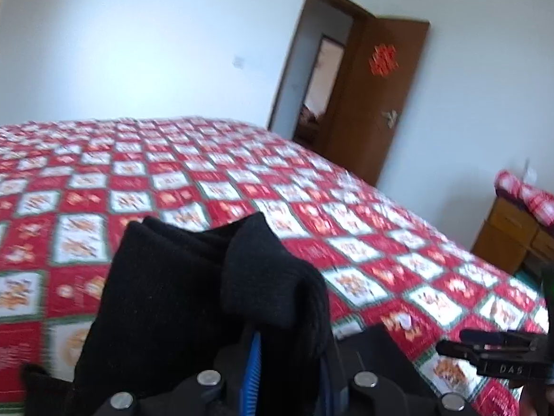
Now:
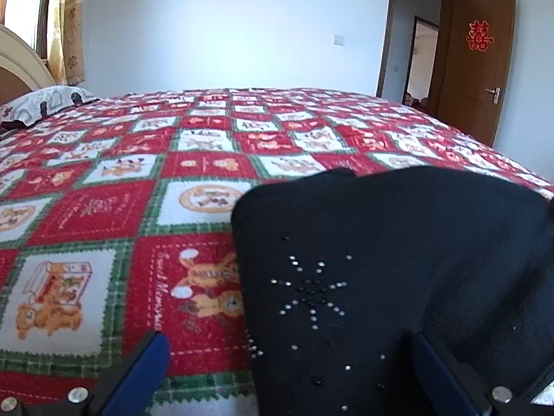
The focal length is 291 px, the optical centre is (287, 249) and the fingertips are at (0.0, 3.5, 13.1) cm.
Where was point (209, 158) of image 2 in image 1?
[83, 278]
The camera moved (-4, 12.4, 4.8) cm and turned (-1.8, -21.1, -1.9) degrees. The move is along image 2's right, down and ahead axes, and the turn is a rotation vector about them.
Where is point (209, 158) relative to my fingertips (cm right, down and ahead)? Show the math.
Same point in image 1: (83, 278)
Lens distortion: too large to triangulate
Depth ≈ 31.2 cm
Right of the camera ≈ -9.0 cm
Down from the camera ≈ -10.5 cm
Offset = (right, down, depth) − fingertips = (-9.0, -10.5, 31.2) − (0.0, 3.5, 13.1) = (-9.0, -14.0, 18.1) cm
Is that point where the fingertips would close? no
